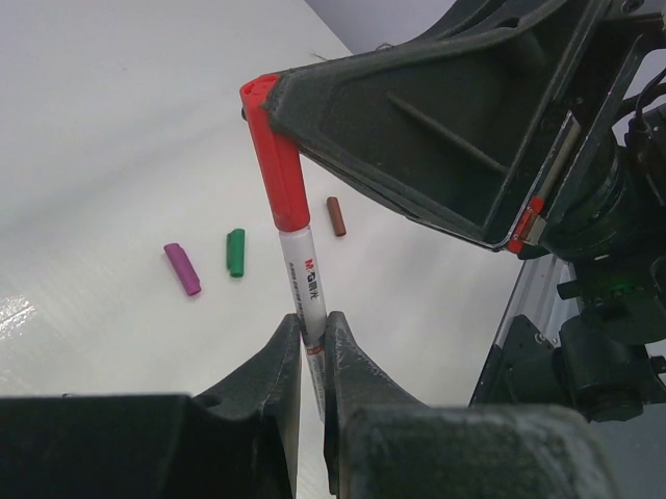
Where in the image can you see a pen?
(300, 272)

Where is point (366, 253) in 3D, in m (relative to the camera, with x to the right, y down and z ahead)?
(0.030, 0.000, 0.422)

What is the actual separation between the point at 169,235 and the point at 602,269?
29.3cm

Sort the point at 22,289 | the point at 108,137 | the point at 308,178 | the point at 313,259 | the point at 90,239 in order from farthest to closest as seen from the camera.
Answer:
1. the point at 308,178
2. the point at 108,137
3. the point at 90,239
4. the point at 22,289
5. the point at 313,259

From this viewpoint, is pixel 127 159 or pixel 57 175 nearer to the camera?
pixel 57 175

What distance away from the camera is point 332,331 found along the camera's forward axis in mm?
121

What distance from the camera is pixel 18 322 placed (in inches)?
9.31

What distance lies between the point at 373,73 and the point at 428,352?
1.125 ft

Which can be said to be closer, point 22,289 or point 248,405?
point 248,405

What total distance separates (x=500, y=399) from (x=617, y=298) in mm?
239

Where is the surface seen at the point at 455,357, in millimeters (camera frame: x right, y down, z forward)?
(123, 109, 423)

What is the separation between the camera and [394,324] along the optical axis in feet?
1.306

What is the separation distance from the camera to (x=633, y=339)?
232 mm

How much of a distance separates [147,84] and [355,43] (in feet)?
1.218

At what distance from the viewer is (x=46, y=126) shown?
300 mm

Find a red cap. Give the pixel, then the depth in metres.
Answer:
(276, 156), 0.102 metres

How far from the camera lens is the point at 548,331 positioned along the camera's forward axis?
53.4 centimetres

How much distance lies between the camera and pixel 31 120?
29.6 cm

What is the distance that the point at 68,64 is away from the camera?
0.334 metres
